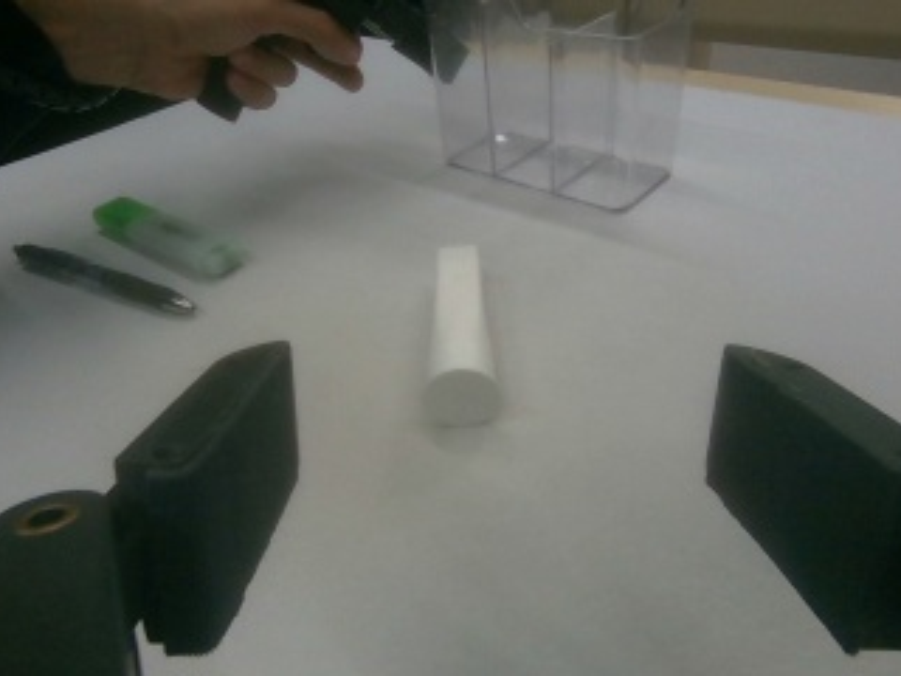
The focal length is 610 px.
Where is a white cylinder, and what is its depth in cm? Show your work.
Location: (460, 339)
Endpoints: (432, 336), (488, 336)
Span in the image = 488 - 432 = 56 px
Actual span ≈ 2.0 cm
Distance = focal length · actual span / span in the image = 610 · 2.0 / 56 = 21.8 cm
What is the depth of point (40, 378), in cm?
26.5
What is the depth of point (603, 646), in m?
0.156
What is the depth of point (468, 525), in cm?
18.8
